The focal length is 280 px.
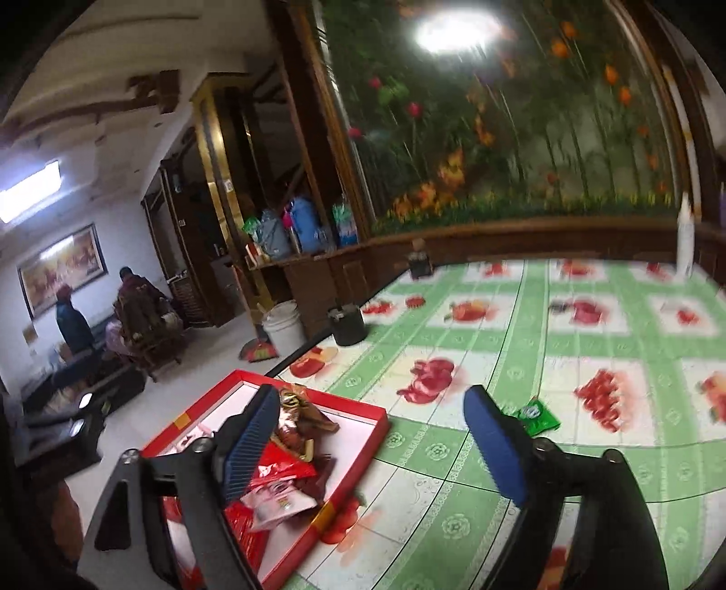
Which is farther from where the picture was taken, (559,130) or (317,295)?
(317,295)

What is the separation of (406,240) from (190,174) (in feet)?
12.087

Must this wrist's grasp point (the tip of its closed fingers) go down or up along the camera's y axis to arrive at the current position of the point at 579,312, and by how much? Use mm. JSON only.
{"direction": "up", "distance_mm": 37}

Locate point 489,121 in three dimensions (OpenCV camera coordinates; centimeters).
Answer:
(55.3, -88.3, 98.2)

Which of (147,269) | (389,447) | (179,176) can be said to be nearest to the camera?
(389,447)

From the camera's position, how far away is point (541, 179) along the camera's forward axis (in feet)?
3.326

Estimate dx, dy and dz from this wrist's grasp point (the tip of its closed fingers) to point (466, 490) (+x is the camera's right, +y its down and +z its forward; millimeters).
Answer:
(78, 110, 57)

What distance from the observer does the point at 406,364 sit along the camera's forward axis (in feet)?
1.246

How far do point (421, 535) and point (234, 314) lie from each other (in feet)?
13.368

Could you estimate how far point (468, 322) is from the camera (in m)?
0.437

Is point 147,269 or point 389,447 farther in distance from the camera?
point 147,269

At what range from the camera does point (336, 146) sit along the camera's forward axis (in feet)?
4.543

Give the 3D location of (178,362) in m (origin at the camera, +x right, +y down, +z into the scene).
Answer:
(-2.213, 0.574, 2.630)

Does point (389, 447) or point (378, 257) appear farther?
point (378, 257)

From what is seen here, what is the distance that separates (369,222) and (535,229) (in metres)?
0.910

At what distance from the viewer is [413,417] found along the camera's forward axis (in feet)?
0.938

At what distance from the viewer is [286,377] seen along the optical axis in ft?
1.374

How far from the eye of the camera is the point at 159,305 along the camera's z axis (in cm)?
255.6

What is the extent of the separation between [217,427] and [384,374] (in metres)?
0.245

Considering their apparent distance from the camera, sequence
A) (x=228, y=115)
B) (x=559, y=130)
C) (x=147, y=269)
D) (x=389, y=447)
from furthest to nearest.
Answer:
(x=147, y=269)
(x=228, y=115)
(x=559, y=130)
(x=389, y=447)

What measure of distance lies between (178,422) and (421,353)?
365 millimetres

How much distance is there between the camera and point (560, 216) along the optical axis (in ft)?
3.320

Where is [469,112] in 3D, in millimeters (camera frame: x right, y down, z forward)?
(467, -936, 1002)

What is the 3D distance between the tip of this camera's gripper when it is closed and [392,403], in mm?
201

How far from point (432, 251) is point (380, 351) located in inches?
41.82

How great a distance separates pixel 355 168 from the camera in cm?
144.1

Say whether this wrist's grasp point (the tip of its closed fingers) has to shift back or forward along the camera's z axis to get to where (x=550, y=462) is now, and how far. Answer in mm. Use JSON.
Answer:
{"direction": "back", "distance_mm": 73}
